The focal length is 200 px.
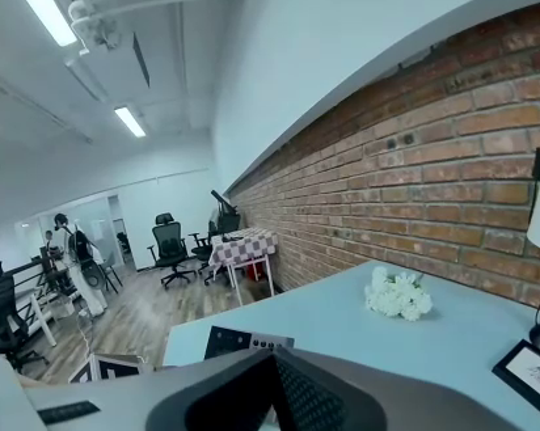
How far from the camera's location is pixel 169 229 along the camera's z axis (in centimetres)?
311.6

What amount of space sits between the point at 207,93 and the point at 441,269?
3.767m

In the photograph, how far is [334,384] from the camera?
0.059 metres

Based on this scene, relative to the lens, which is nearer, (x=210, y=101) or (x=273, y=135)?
(x=273, y=135)

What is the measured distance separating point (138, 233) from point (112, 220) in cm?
78.6

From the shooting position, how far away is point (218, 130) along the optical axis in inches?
125.77

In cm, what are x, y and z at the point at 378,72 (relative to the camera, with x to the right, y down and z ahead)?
(33.2, -46.6, 51.9)

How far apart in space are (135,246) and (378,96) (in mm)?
4917

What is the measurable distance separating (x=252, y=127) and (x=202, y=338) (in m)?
1.514

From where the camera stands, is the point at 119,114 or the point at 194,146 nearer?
the point at 119,114

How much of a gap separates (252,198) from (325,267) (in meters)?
1.568

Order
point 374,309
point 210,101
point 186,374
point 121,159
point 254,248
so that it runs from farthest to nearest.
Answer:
1. point 121,159
2. point 210,101
3. point 254,248
4. point 374,309
5. point 186,374

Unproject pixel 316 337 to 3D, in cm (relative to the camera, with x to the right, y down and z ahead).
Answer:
(10.2, 26.7, 37.3)

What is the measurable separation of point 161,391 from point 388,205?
770 millimetres

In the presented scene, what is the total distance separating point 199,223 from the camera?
430.8 cm

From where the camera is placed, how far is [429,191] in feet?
1.618

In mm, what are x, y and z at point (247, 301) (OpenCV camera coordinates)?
(-263, 955, 2032)

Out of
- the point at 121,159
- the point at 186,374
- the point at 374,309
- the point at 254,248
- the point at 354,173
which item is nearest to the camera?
the point at 186,374

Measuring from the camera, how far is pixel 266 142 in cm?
132.9

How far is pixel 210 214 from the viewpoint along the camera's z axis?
4.367 meters

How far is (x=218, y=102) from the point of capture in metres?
2.756

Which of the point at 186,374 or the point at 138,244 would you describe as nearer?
the point at 186,374

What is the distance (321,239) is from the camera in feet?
3.689
